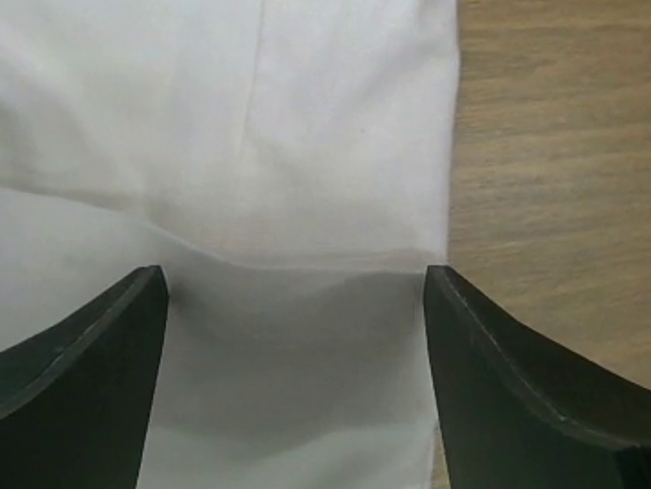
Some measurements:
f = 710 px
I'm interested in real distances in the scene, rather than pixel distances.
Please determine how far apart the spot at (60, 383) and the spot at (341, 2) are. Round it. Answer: 5 inches
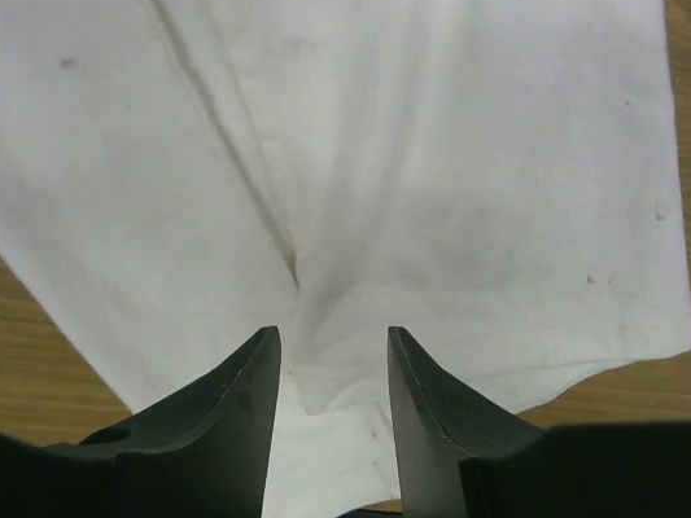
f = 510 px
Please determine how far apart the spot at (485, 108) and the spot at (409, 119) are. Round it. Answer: 1 inch
